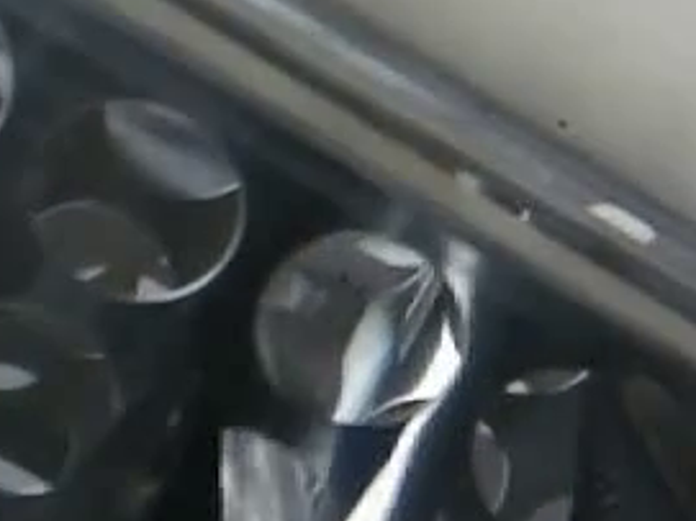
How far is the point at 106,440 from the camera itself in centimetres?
10.3

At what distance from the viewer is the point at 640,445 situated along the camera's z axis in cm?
10.1

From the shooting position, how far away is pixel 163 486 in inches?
3.75

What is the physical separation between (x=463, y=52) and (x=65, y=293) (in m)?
0.10

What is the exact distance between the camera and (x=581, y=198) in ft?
0.66

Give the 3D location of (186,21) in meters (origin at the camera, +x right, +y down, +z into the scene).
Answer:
(-0.016, -0.024, 0.125)

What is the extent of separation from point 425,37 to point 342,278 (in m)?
0.09

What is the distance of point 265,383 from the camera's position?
13.3 cm

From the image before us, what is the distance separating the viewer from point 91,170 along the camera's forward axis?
0.13m

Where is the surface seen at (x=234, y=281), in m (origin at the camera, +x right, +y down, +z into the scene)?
(-0.011, 0.002, 0.129)

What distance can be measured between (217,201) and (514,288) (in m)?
0.03

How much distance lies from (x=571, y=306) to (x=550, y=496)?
2.1 cm

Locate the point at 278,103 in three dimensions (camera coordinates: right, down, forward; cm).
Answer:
(-0.7, -1.5, 12.3)

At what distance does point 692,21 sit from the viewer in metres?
0.20

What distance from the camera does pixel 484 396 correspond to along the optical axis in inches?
5.15

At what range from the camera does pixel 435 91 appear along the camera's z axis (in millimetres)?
201

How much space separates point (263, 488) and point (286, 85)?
0.04 meters
